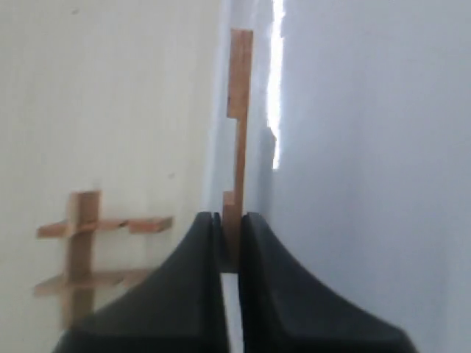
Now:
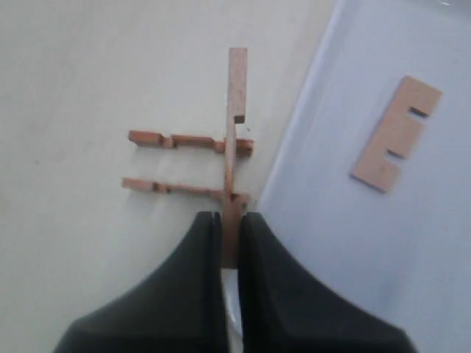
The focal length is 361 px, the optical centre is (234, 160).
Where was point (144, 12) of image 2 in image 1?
[37, 95]
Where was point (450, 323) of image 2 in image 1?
[421, 322]
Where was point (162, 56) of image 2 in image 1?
[66, 135]
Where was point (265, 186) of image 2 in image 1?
hidden
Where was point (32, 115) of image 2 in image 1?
out of view
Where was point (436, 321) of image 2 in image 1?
[405, 324]
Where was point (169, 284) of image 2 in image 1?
on the gripper
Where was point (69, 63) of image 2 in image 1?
out of view
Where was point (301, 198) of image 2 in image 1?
hidden
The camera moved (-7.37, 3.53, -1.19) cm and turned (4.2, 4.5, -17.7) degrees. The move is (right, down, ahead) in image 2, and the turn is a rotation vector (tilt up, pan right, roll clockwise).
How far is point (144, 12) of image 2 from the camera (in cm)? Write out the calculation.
Same point in image 1: (37, 95)
Lens distortion: small
With the camera's turn undone = (37, 95) rotated by (-4.2, -4.5, 17.7) degrees = (29, 57)
Parallax in x = 29 - 144 = -115 px
Pixels from centre = 29 - 234 = -205 px
Depth = (focal length · move right - pixels from centre · move ahead) / parallax = (361 · (-7.37) - (-205) · (-1.19)) / (-115) = (-2660.57 - 243.95) / (-115) = -2904.52 / (-115) = 25.3 cm
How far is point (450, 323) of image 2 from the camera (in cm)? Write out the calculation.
Same point in image 1: (421, 322)
Lens distortion: small
With the camera's turn undone = (421, 322) rotated by (-4.2, -4.5, 17.7) degrees = (332, 395)
Parallax in x = 332 - 450 = -118 px
Pixels from centre = 332 - 234 = 98 px
Depth = (focal length · move right - pixels from centre · move ahead) / parallax = (361 · (-7.37) - 98 · (-1.19)) / (-118) = (-2660.57 - (-116.62)) / (-118) = -2543.95 / (-118) = 21.6 cm
